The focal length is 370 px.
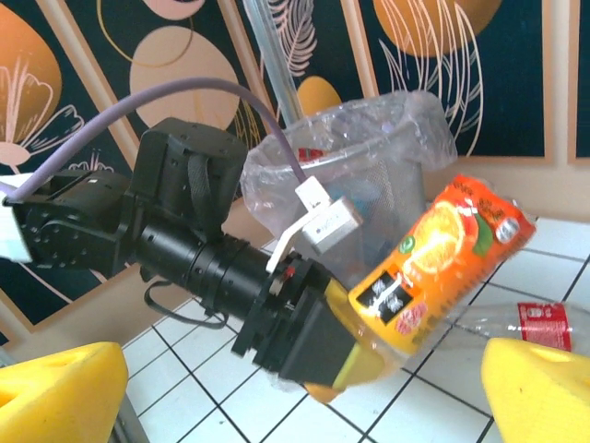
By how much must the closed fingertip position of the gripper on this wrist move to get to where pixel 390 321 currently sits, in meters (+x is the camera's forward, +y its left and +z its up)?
(0.156, -0.063, -0.031)

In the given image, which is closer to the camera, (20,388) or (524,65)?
(20,388)

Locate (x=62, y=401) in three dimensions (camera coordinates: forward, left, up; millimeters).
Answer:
(70, 45, -34)

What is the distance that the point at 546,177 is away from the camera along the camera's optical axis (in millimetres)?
617

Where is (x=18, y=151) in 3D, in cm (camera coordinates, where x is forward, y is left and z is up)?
(64.1, 49.0, 13.1)

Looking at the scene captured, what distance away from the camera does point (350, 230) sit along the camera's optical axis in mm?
255

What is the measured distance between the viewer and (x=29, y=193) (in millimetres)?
253

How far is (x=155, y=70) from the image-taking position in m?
0.764

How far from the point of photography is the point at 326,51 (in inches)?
31.95

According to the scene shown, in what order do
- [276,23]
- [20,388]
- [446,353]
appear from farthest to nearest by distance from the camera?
[276,23] → [446,353] → [20,388]

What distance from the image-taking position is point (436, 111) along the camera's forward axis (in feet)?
1.557

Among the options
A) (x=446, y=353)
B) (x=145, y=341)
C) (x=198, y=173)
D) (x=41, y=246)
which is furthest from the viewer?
(x=145, y=341)

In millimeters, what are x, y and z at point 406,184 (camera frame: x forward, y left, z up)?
(489, -150, 55)

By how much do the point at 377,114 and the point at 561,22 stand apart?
27.1 cm

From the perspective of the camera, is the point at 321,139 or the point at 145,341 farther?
the point at 145,341

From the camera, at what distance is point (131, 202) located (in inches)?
10.19

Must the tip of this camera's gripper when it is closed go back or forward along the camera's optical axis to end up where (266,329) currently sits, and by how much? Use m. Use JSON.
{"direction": "forward", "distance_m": 0.149}

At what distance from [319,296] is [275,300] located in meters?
0.032

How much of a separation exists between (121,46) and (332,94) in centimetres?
46.2

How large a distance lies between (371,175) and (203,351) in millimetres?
428

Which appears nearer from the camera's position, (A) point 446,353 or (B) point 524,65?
(A) point 446,353

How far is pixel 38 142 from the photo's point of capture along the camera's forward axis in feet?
2.151

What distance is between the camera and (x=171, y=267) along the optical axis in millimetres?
273

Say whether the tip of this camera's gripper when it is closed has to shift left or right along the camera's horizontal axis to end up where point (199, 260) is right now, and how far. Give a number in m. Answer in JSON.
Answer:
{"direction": "left", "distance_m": 0.073}

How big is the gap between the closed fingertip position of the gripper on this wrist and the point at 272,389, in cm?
47.4

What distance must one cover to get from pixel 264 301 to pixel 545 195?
2.010 ft

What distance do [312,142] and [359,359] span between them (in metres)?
0.473
